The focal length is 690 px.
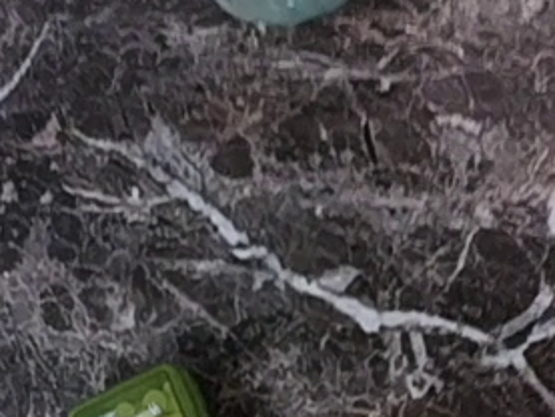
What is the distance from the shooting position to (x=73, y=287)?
24.4cm

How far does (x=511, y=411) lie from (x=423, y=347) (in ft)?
0.111

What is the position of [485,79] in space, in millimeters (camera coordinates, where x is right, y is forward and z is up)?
(74, 234, 46)

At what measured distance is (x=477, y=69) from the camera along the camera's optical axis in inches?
9.31

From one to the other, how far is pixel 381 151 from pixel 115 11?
0.139 meters

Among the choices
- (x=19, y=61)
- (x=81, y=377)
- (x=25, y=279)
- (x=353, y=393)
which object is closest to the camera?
(x=353, y=393)

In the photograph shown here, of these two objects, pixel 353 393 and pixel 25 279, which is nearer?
pixel 353 393

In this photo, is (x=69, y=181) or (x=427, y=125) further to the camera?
(x=69, y=181)

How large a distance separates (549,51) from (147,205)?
157mm

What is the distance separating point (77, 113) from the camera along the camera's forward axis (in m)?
0.274

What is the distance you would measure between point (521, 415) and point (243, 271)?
0.102m

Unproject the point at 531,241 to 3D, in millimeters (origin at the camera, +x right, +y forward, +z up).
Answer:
(81, 209, -10)

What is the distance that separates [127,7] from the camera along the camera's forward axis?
0.289m

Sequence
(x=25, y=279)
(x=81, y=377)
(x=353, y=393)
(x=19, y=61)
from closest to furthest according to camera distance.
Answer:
(x=353, y=393) → (x=81, y=377) → (x=25, y=279) → (x=19, y=61)

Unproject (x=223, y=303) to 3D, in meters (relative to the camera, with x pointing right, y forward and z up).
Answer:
(-0.018, 0.227, -0.032)

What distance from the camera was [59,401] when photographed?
22.8 centimetres

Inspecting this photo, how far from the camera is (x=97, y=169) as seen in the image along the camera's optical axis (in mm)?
260

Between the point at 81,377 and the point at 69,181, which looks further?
the point at 69,181

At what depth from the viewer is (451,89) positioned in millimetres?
236

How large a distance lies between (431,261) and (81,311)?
0.407 feet

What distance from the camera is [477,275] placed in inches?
8.24

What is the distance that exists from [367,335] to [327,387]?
0.81 inches

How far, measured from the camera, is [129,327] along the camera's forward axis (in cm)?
23.2
